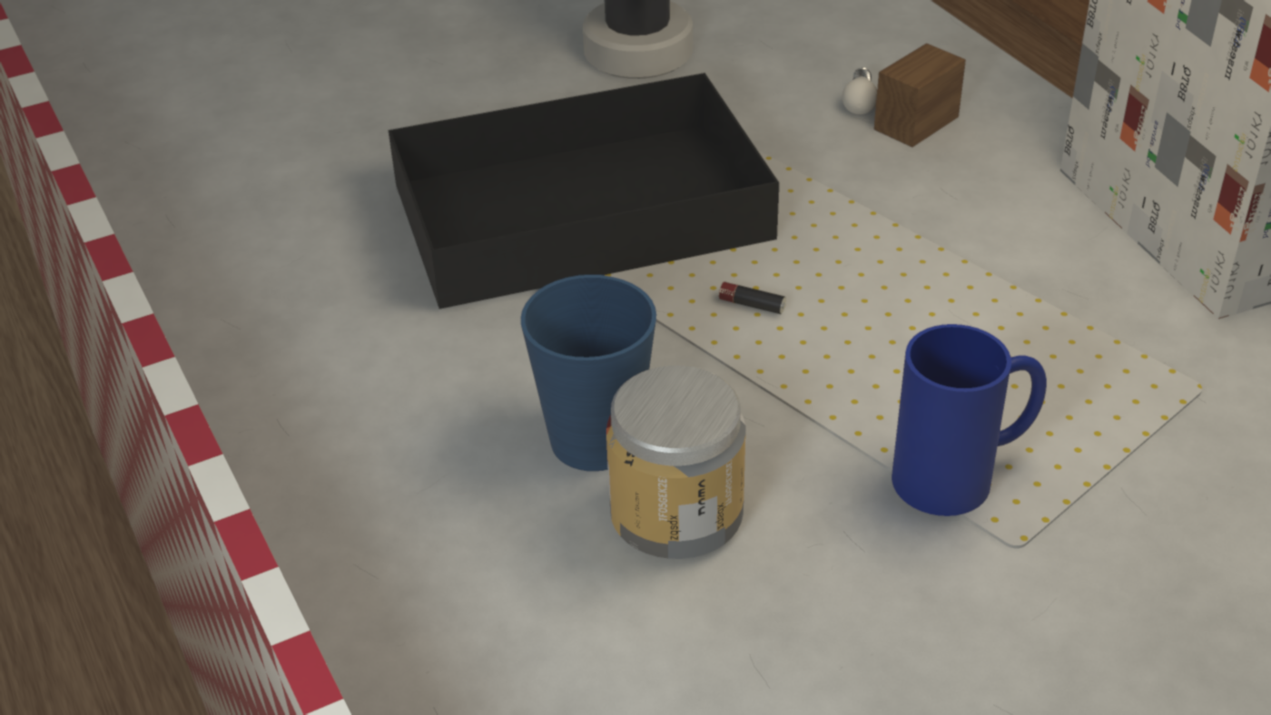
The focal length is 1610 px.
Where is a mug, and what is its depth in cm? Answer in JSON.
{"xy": [956, 420], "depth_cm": 100.4}
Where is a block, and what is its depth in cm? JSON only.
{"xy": [919, 94], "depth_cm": 136.5}
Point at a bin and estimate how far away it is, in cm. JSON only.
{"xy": [580, 181], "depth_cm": 136.2}
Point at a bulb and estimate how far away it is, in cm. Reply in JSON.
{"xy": [860, 93], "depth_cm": 142.1}
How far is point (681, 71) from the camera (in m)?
1.51
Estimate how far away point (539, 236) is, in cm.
122.4
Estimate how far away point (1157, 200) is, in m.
1.25
